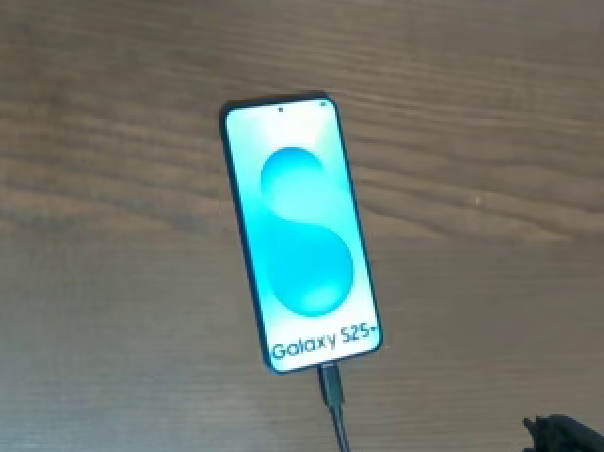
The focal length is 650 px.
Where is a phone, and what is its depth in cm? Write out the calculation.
Location: (283, 131)
Opposite edges: (275, 99), (326, 361)
Apparent size = √((326 − 275)² + (361 − 99)²) = 267 px
True size ≈ 15.8 cm
Depth = focal length × true size ÷ apparent size = 650 × 15.8 ÷ 267 = 38.5 cm
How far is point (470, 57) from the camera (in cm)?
44.9
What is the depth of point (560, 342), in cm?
44.3
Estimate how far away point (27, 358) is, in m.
0.34
